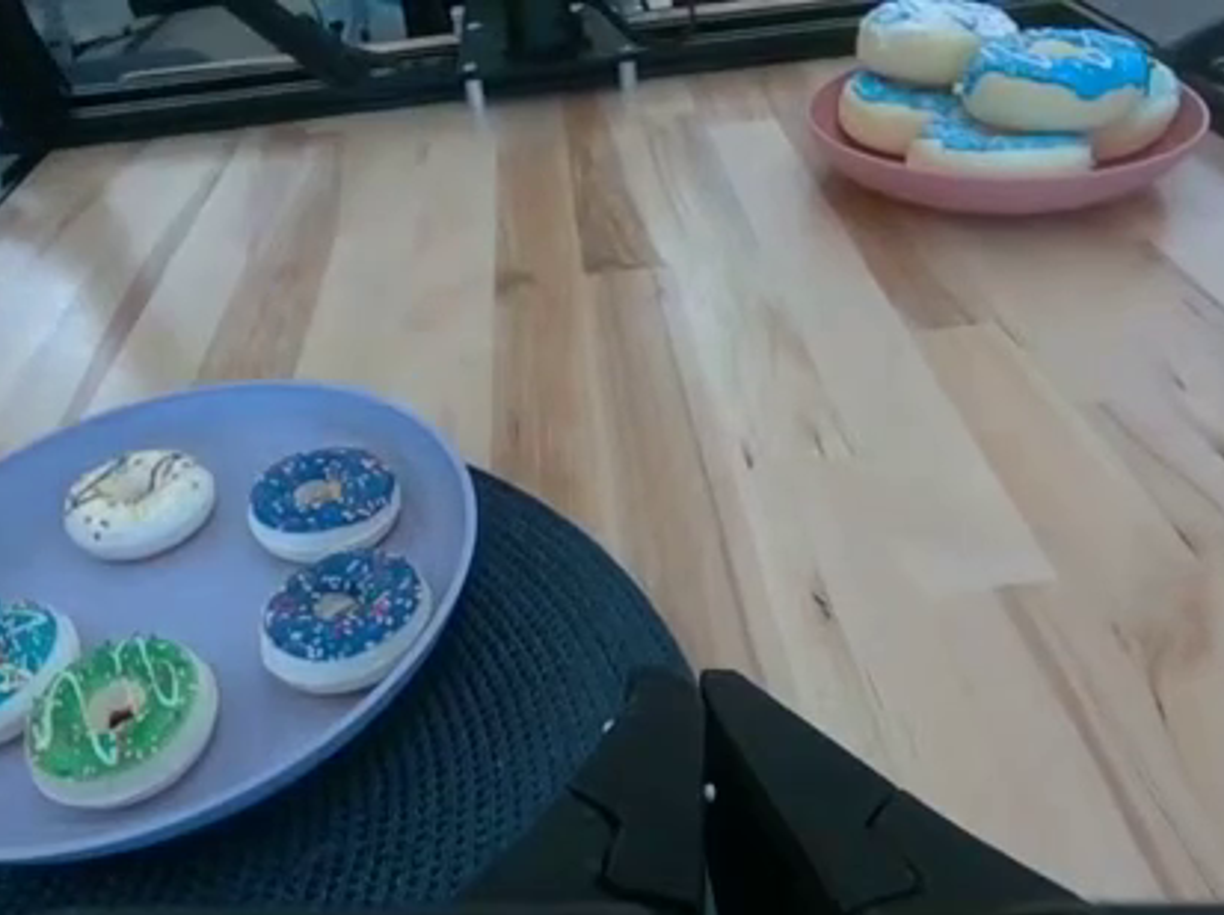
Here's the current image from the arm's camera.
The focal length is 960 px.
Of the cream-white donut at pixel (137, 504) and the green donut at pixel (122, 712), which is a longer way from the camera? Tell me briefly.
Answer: Farther: the cream-white donut
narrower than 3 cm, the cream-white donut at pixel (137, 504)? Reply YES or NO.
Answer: NO
